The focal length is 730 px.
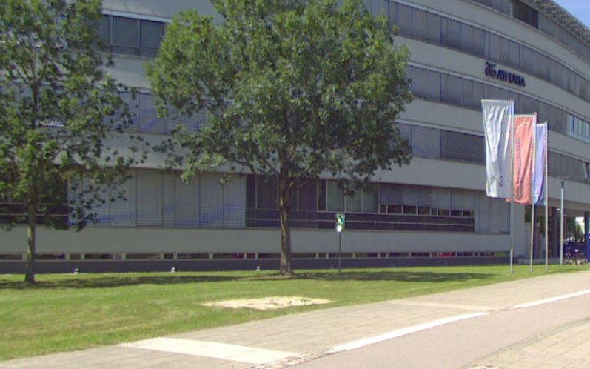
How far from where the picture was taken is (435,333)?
1127cm

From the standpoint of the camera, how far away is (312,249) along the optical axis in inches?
1529

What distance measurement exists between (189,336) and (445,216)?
117 ft

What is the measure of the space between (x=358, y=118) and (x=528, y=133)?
13090 mm

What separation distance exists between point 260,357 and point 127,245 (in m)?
26.7

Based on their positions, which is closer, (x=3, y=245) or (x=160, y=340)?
(x=160, y=340)

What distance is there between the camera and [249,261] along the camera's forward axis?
37018 millimetres

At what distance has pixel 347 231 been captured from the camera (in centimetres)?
4011

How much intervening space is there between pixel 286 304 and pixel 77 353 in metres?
6.47

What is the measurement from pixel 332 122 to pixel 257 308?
11458mm

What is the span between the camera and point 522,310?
14.9 meters

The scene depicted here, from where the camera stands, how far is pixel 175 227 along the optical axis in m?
35.6

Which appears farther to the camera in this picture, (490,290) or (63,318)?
(490,290)

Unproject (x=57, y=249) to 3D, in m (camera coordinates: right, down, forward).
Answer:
(-10.55, 2.82, 33.57)

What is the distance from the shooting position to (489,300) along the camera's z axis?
1732 cm

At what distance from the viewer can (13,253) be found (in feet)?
109

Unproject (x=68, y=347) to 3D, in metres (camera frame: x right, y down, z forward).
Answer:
(-2.94, 2.05, 9.67)

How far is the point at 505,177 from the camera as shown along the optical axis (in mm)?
30686

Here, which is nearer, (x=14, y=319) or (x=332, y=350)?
(x=332, y=350)

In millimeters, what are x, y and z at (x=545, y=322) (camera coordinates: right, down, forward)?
(4478, 2352, 12649)

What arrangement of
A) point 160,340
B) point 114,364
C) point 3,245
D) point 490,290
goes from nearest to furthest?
1. point 114,364
2. point 160,340
3. point 490,290
4. point 3,245

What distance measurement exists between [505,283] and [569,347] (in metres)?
13.8

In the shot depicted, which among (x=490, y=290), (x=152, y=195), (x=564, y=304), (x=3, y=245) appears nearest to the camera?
(x=564, y=304)
